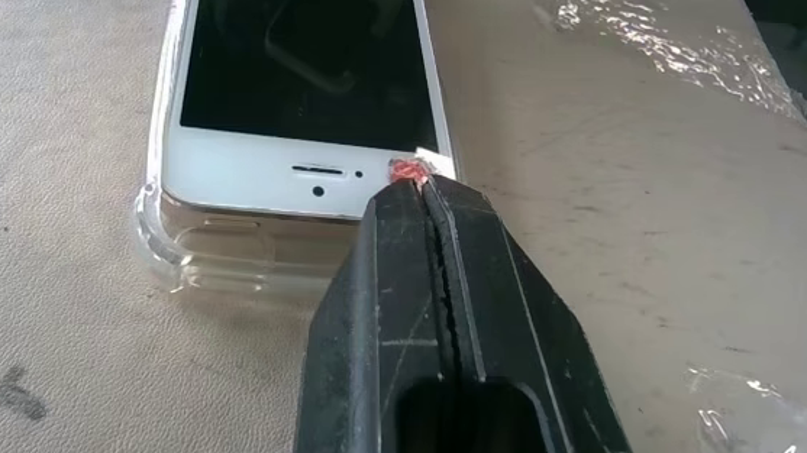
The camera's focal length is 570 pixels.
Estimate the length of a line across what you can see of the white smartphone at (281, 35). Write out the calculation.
Physical size ~ 5.7 cm
Endpoints: (185, 20), (434, 61)
Size in pixels = sqrt((434 - 185)**2 + (61 - 20)**2) = 252 px
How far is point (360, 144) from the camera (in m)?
0.115
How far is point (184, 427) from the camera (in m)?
0.085
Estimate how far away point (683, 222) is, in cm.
14.0
